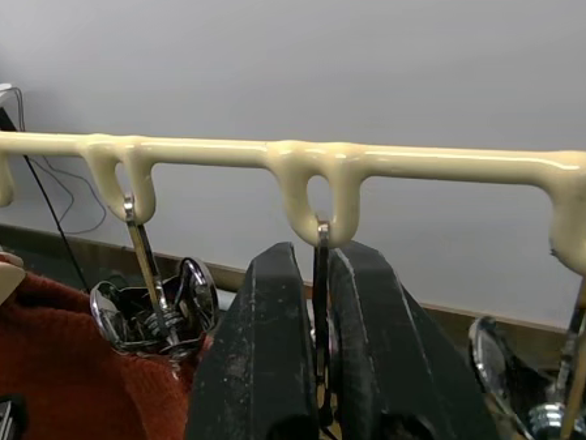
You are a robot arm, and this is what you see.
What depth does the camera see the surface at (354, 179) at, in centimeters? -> ~8.9 centimeters.
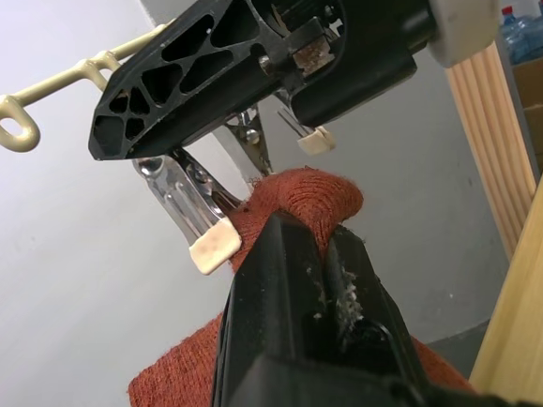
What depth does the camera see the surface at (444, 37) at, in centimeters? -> ~8.2 centimeters.
